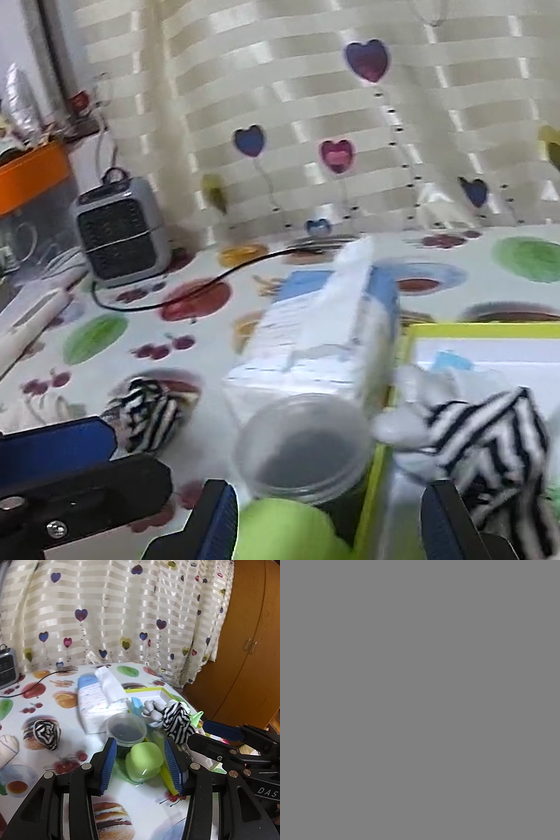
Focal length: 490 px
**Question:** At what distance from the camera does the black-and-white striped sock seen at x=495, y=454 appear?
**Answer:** 16.8 cm.

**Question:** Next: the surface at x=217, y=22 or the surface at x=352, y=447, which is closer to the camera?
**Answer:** The surface at x=352, y=447.

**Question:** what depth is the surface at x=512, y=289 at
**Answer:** 41.9 cm.

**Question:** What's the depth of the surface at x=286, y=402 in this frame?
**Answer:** 26.0 cm.

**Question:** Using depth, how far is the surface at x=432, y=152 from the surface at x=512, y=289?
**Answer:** 30.5 cm.

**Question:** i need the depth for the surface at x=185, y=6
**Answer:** 61.6 cm.

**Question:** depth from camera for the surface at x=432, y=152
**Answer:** 65.9 cm.

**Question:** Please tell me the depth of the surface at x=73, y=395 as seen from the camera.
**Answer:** 43.4 cm.

